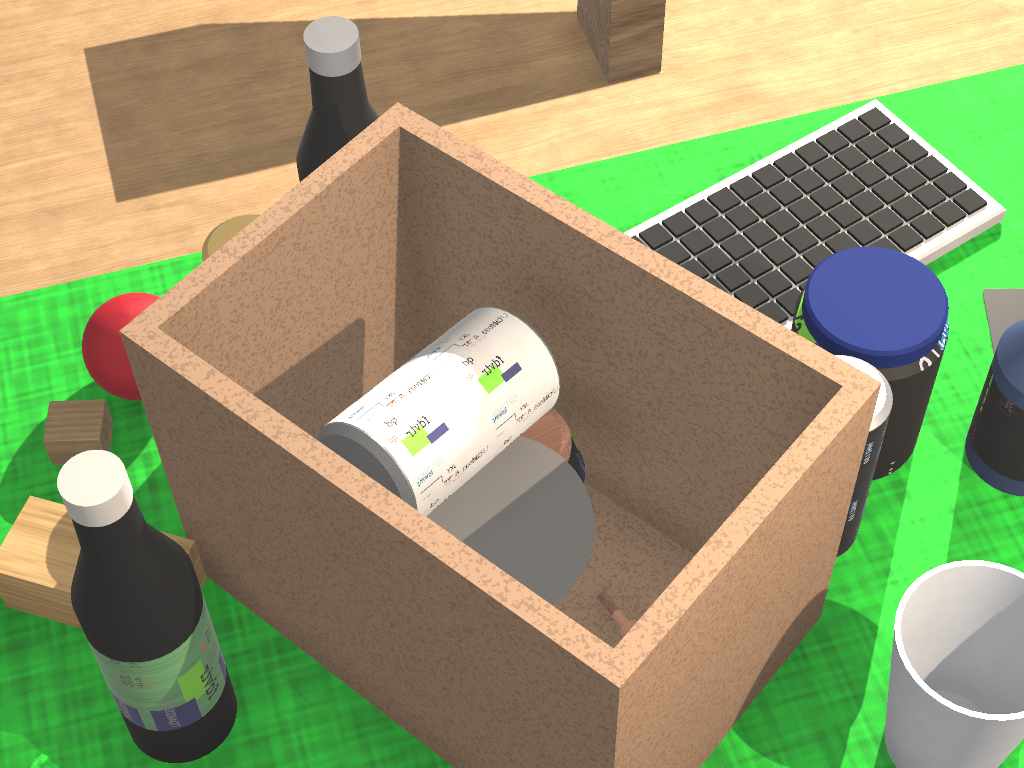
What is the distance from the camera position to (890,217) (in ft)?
3.657

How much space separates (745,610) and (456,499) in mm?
172

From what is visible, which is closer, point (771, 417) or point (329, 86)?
point (771, 417)

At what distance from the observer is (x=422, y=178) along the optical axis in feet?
2.971

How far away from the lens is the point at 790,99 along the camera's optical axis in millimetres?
2496

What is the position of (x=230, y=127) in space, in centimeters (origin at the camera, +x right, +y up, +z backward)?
(-41.4, 37.8, -248.1)

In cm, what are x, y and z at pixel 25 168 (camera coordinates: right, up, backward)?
(-70.4, 31.2, -243.8)

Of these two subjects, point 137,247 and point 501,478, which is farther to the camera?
point 137,247

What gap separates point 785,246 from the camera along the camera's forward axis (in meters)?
1.101

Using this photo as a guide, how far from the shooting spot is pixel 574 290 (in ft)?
2.880

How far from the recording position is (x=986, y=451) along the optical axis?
0.991 meters

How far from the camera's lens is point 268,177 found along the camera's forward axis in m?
2.418

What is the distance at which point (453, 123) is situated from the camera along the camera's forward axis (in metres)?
2.478

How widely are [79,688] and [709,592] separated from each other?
39.6 centimetres

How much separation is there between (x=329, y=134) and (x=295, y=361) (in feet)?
0.433

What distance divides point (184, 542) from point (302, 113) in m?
1.633

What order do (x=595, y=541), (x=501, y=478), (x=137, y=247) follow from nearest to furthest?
1. (x=501, y=478)
2. (x=595, y=541)
3. (x=137, y=247)
